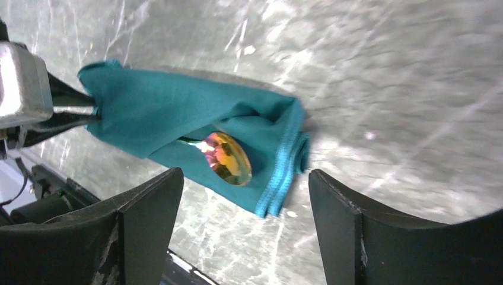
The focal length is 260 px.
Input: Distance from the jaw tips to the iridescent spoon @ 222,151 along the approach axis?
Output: 4.5 cm
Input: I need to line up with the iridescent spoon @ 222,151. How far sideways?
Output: 2.1 cm left
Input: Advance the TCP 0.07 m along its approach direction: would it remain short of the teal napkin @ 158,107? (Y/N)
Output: Y
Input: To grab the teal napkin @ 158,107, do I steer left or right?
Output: left
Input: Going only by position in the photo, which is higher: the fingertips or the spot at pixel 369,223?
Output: the fingertips
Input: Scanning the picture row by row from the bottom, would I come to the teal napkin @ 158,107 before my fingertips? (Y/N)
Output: N
